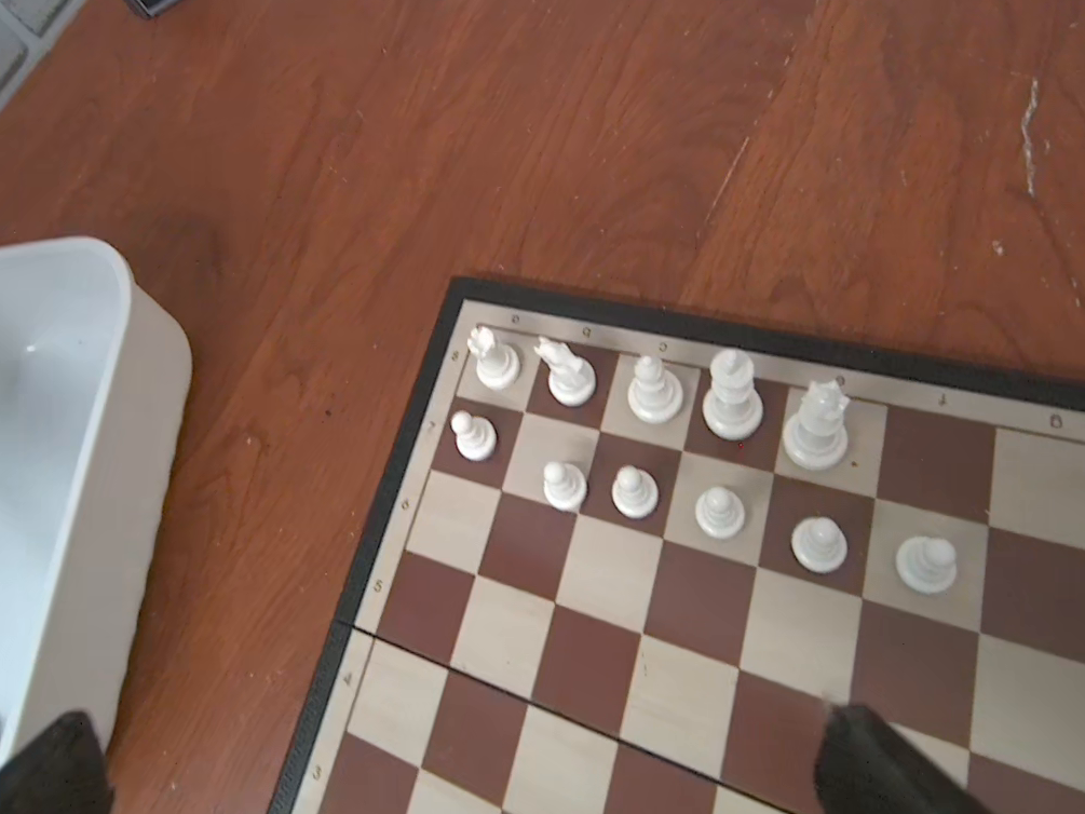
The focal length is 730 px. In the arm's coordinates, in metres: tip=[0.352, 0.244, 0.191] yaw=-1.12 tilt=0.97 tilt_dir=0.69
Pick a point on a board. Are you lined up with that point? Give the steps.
Board: at (645, 677)
Where the gripper would land if lowered straight down: (622, 732)
Error right in the picture: about 0.010 m
Error up in the picture: about 0.015 m
Picture right, in the arm's axes = (cos(yaw), sin(yaw)) = (cos(-1.12), sin(-1.12)) = (0.436, -0.900)
Picture up, in the arm's axes = (-sin(yaw), cos(yaw)) = (0.900, 0.436)
Move = error right * picture right + error up * picture up = 0.010 * (0.436, -0.900) + 0.015 * (0.900, 0.436) = (0.018, -0.002) m
New position = tip + move = (0.352, 0.244) + (0.018, -0.002) = (0.370, 0.242) m
Distance to move = sqrt(0.018^2 + (-0.002)^2) = 0.018 m
Lined up (within 0.02 m)? 0.018 < 0.02, so yes
